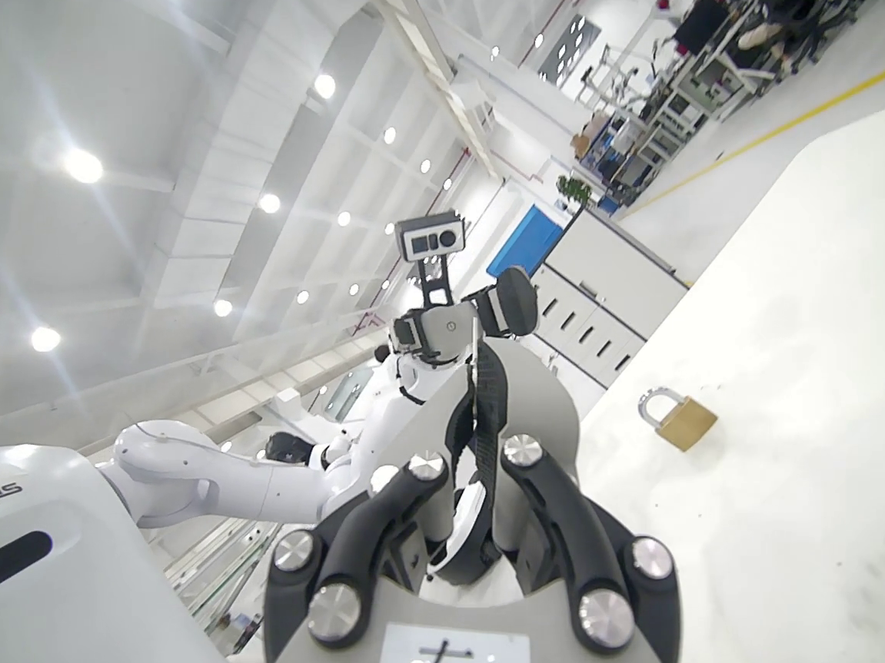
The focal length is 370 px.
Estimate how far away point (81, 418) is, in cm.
336.5
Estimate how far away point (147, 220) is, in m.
2.923
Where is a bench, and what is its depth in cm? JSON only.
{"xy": [844, 284], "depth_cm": 27.7}
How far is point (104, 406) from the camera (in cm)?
353.4
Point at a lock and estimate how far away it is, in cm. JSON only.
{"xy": [683, 422], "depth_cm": 32.8}
